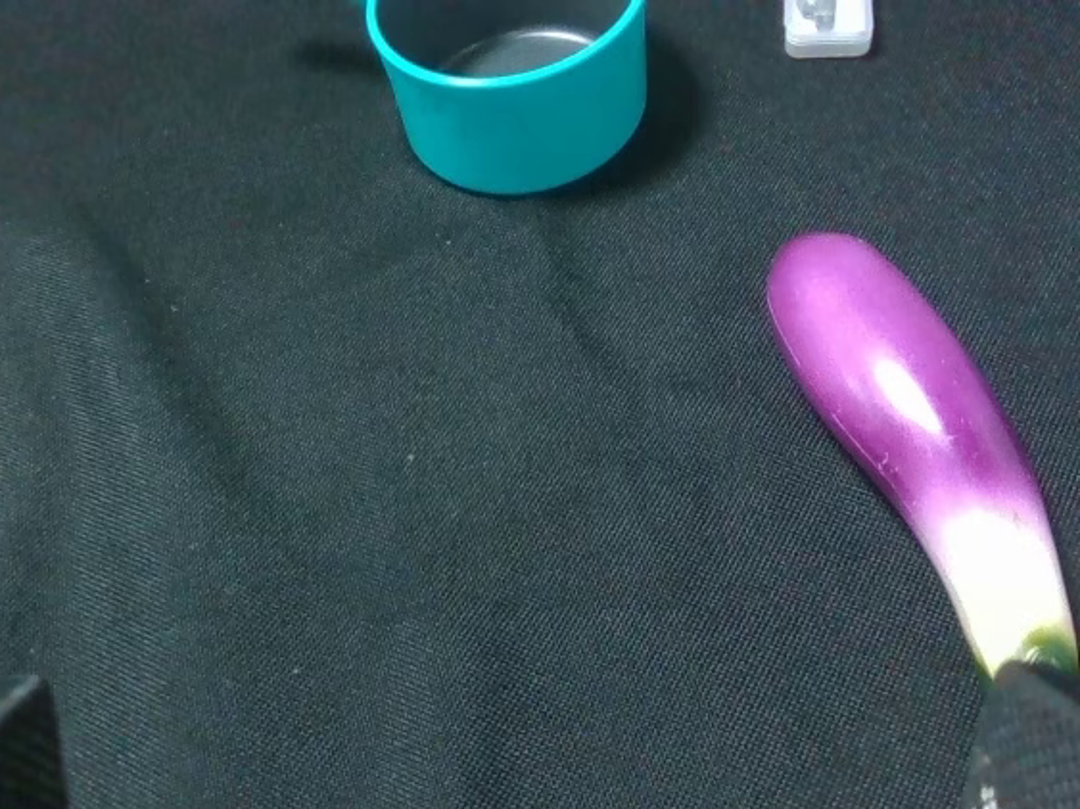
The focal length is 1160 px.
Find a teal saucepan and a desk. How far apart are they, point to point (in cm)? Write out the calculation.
Teal saucepan: pixel (515, 106), depth ≈ 44.6 cm
Desk: pixel (238, 539), depth ≈ 41.6 cm
Gap across the image ≈ 19.1 cm
Depth gap = 44.6 - 41.6 = 3.0 cm
Straight-line distance = √(gap across the image² + depth gap²) = √(19.1² + 3.0²) = 19.3 cm
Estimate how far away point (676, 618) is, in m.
0.382
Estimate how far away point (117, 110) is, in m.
0.550
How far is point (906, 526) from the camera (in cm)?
38.9
